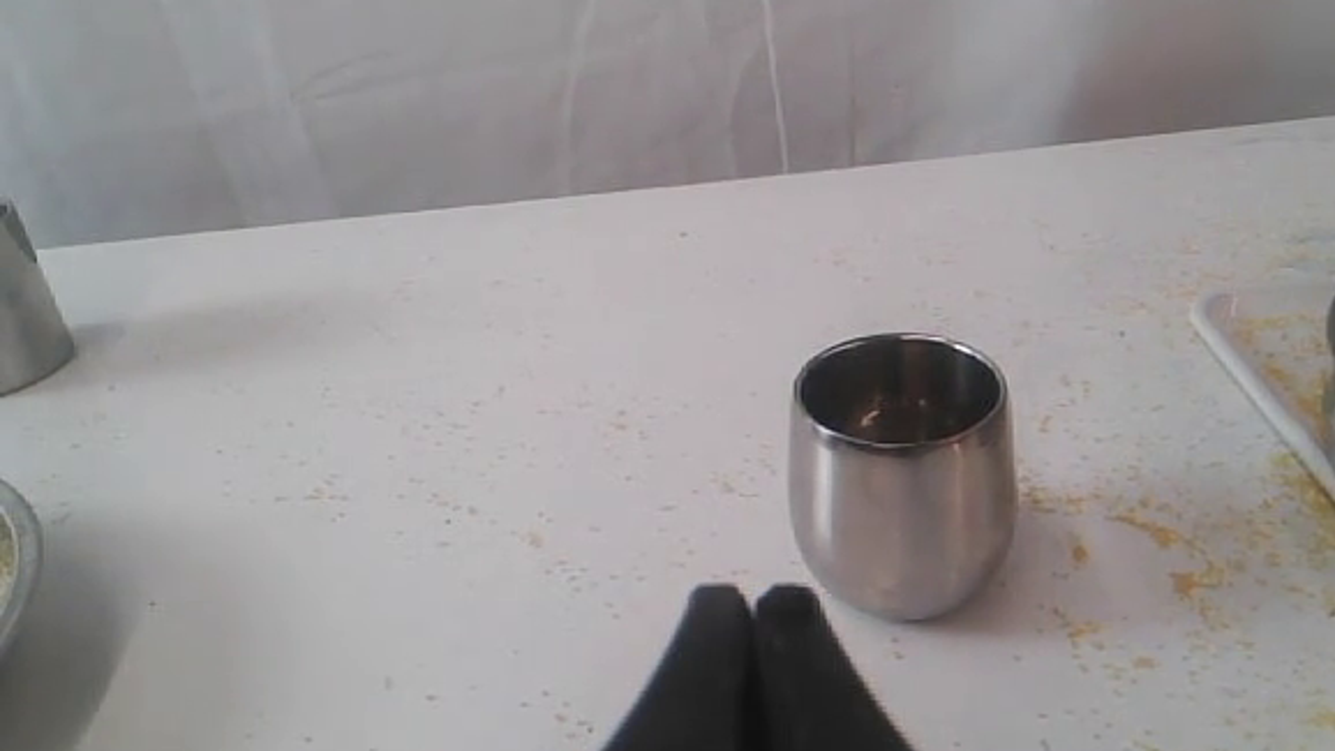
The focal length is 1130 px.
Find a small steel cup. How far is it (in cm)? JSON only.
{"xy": [901, 417], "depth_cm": 39.1}
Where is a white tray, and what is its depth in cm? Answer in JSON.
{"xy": [1264, 333], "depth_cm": 51.2}
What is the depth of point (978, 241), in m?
0.619
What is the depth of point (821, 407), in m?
0.374
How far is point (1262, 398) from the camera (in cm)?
46.5
